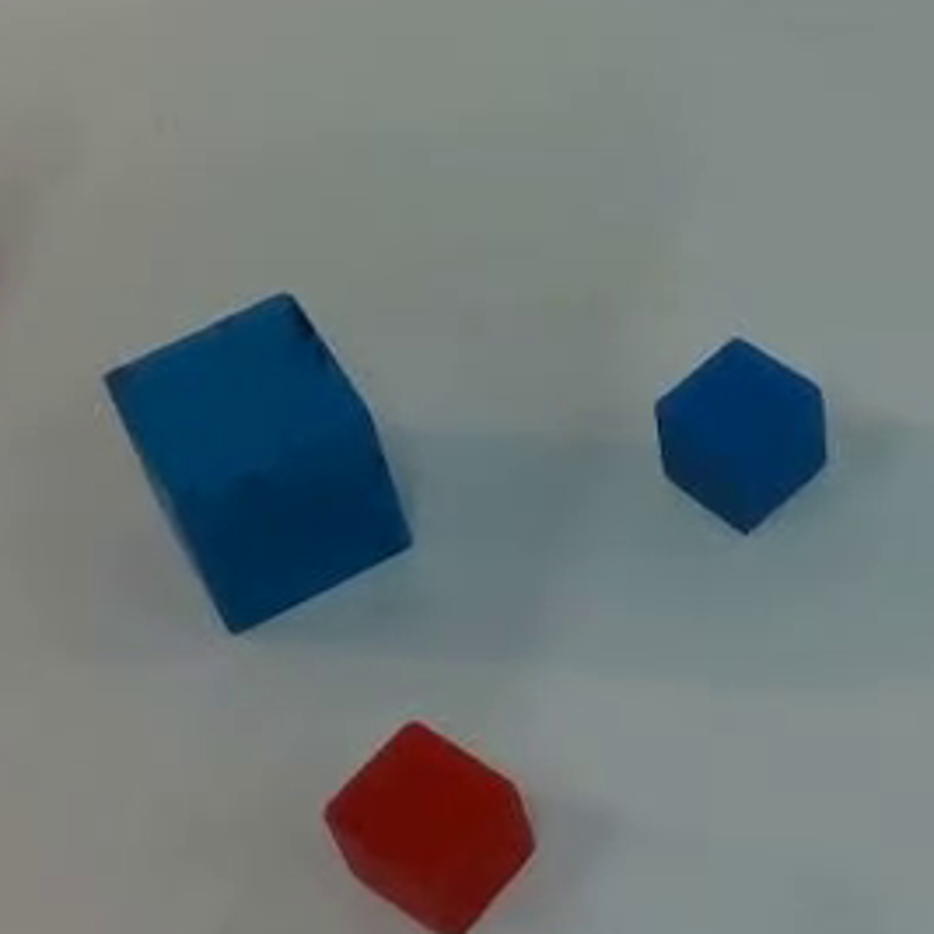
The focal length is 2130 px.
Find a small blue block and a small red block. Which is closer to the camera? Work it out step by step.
Small blue block: at (246, 418), depth ≈ 48.2 cm
Small red block: at (432, 823), depth ≈ 43.5 cm
Comparison: 43.5 < 48.2
Closer to the camera: small red block
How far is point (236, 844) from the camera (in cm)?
46.8
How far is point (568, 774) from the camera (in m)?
0.470
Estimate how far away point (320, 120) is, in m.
0.630
